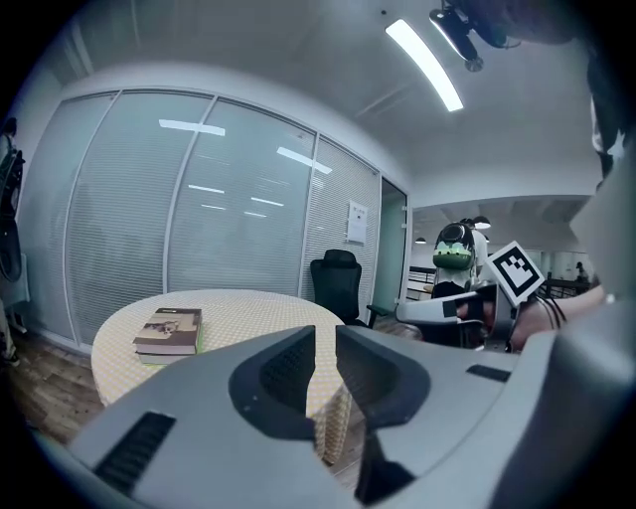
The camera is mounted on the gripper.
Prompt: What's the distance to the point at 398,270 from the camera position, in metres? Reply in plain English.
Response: That's 2.45 m.

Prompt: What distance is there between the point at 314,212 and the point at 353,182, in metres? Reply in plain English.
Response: About 0.69 m apart.

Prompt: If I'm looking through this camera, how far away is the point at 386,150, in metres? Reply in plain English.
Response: Somewhere near 2.02 m.

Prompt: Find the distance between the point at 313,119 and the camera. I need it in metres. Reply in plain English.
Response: The point at 313,119 sits about 1.31 m away.

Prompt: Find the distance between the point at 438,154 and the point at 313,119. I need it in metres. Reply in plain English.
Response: Estimated: 2.40 m.

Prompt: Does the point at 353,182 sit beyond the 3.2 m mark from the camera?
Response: No

